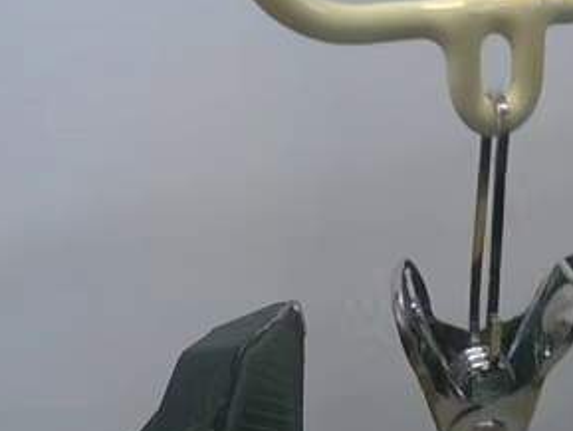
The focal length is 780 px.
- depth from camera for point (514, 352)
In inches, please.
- It's about 4.8 inches away.
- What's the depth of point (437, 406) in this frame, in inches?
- Roughly 5.0 inches from the viewpoint.
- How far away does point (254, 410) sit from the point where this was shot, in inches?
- That's 3.1 inches.
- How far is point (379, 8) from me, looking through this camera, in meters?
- I'd estimate 0.114 meters.
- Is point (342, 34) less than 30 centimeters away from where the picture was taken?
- yes
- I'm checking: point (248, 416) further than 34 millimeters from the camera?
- yes
